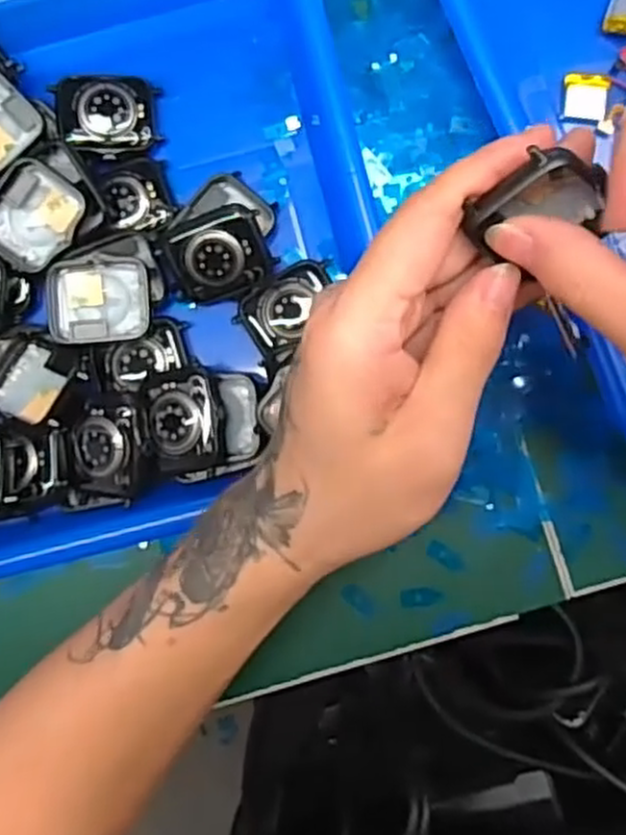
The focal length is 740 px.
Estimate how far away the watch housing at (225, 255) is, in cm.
32.4
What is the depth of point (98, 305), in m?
0.322
